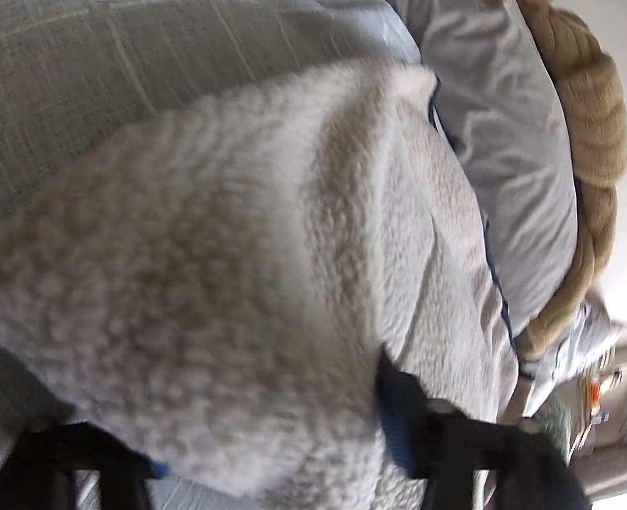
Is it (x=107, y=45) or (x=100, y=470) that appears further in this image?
(x=107, y=45)

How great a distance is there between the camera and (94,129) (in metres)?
0.08

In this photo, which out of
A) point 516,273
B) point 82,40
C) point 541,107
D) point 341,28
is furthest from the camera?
point 516,273

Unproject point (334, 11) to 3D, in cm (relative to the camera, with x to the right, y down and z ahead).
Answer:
(2.3, -20.9, 22.3)

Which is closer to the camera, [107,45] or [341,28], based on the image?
[107,45]

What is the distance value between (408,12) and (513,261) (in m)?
0.36

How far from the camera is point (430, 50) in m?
0.34

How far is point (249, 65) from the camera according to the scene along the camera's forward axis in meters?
0.14

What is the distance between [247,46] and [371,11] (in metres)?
0.20

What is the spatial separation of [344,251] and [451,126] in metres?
0.34

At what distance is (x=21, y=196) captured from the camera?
0.06 meters

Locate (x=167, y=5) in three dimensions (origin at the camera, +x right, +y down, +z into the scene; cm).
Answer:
(-6.2, -11.3, 10.3)

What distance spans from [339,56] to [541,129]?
293mm

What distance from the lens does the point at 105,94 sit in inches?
3.16

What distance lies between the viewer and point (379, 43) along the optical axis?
0.866 ft

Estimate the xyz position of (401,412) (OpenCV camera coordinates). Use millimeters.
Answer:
(25, 43, 79)

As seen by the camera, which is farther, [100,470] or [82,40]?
[82,40]

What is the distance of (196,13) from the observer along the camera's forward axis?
0.12m

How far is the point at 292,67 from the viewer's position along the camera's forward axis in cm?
16.8

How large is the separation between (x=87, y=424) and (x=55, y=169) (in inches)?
2.70

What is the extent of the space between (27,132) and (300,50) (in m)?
0.17

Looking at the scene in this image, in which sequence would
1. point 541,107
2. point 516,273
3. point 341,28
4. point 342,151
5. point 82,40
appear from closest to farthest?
point 82,40 → point 342,151 → point 341,28 → point 541,107 → point 516,273

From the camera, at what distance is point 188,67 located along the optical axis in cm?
10.9
